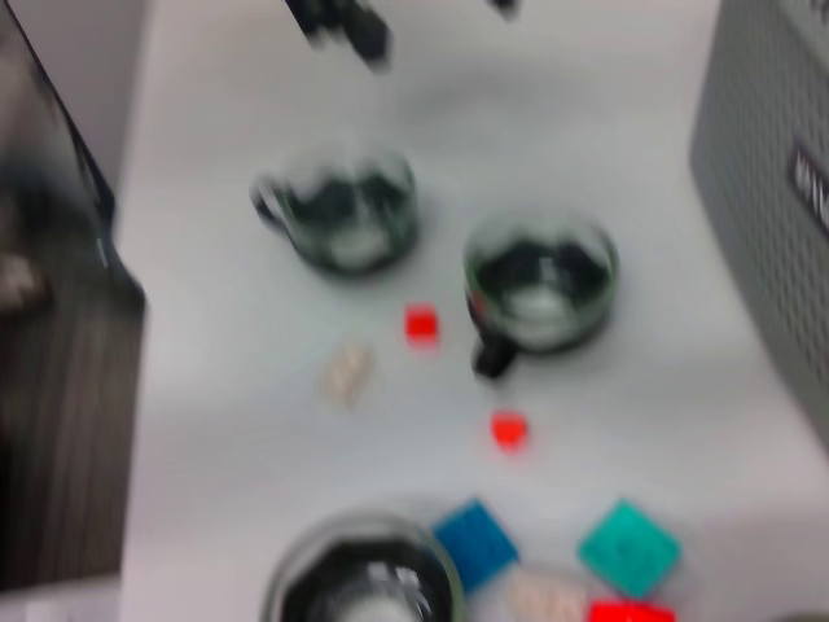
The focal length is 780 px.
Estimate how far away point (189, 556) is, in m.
0.365
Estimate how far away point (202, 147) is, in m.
0.563
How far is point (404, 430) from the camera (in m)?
0.396
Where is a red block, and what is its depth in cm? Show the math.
Pixel: (421, 318)
Endpoints: (422, 306), (422, 342)
Size in the image = 342 - 306 = 36 px
Real size: about 2.1 cm
Depth = focal length * real size / size in the image = 780 * 2.1 / 36 = 45.5 cm
